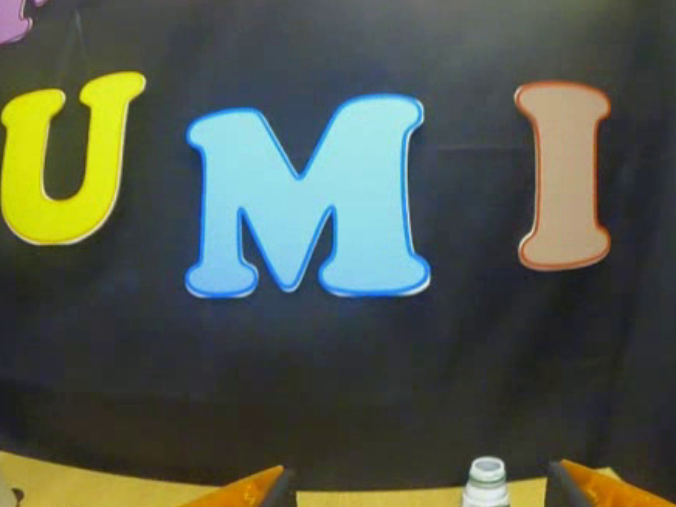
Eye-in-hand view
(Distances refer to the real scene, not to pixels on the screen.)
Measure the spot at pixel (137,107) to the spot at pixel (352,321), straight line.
Somewhere around 49.6 centimeters.
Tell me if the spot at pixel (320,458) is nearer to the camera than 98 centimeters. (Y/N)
Y
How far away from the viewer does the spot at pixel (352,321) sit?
The spot at pixel (352,321) sits about 70.8 centimeters away.
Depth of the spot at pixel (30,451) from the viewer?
Roughly 78.4 centimeters from the viewpoint.
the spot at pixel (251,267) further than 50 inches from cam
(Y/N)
N
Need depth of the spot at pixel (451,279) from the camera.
Looks like 69.3 centimeters.
